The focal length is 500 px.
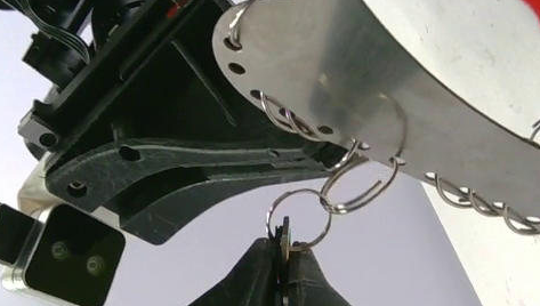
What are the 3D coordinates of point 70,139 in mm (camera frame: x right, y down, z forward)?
(-76, -5, 194)

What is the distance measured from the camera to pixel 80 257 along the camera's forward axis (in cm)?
23.2

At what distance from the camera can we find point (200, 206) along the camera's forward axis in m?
0.21

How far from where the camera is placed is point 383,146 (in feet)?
0.41

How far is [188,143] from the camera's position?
0.17 meters

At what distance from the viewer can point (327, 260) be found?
2.442 ft

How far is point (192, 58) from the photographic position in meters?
0.18

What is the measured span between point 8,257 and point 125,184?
7.0cm

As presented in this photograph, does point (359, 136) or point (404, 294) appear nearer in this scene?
point (359, 136)

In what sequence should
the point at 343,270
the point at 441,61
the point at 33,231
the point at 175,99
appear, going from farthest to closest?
the point at 343,270 > the point at 441,61 > the point at 33,231 > the point at 175,99

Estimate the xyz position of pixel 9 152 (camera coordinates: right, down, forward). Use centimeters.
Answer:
(-43.8, 0.0, 86.3)

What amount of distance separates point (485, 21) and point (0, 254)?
0.26m

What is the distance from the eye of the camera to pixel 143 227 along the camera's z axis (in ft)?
0.71

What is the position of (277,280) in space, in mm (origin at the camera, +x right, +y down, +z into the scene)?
(2, 32, 124)

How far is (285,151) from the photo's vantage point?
0.15 meters

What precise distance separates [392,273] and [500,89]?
18.69 inches

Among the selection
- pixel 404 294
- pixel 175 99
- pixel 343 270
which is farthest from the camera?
pixel 343 270

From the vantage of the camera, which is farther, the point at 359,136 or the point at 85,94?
the point at 85,94

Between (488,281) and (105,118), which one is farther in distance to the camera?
(488,281)

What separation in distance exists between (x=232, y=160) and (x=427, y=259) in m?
0.61

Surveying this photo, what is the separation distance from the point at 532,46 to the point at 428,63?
0.678 ft

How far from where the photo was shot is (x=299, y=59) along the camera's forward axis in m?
0.12

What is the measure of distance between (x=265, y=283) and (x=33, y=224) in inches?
6.34
